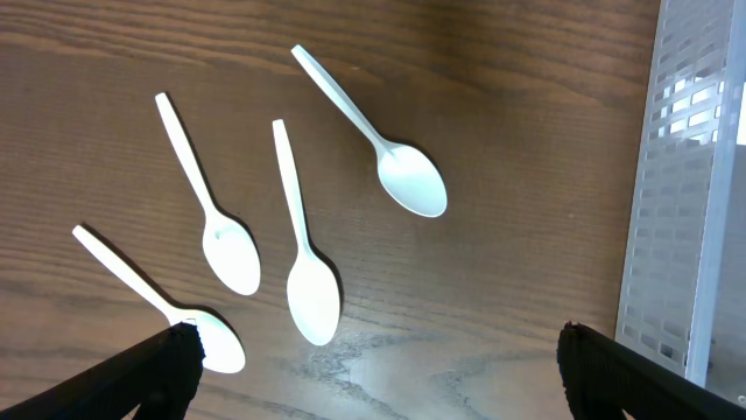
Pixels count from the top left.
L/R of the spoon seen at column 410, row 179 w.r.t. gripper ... Right
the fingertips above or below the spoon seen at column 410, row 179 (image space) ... Below
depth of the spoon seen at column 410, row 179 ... 274 mm
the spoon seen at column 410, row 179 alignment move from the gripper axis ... Right by 26 mm; down by 28 mm
